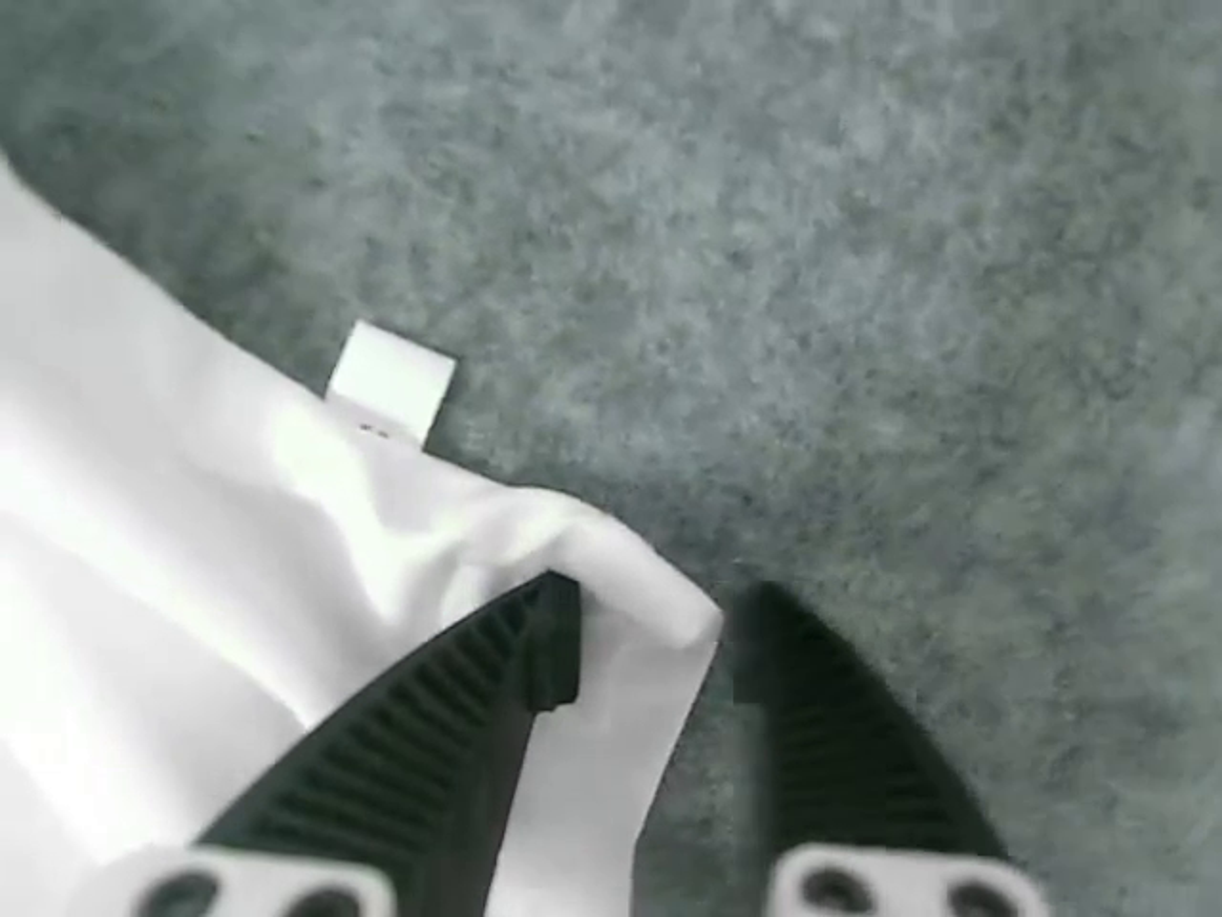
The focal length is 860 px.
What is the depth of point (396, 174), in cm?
10.9
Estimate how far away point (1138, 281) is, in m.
0.12
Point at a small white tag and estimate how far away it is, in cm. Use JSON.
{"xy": [392, 384], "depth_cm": 11.3}
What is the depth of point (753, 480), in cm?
12.1
